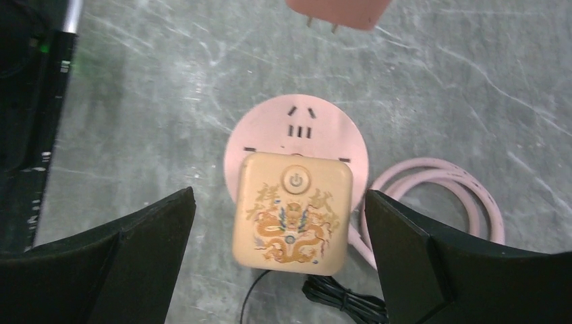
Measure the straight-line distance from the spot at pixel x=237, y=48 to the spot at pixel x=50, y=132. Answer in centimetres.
About 16.5 centimetres

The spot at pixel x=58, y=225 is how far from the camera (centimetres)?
About 22.6 centimetres

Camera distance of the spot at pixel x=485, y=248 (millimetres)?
About 73 millimetres

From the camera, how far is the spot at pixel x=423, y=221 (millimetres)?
About 100 millimetres

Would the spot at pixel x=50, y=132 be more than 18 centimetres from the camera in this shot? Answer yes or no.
Yes

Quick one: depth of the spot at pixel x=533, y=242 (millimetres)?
About 226 millimetres

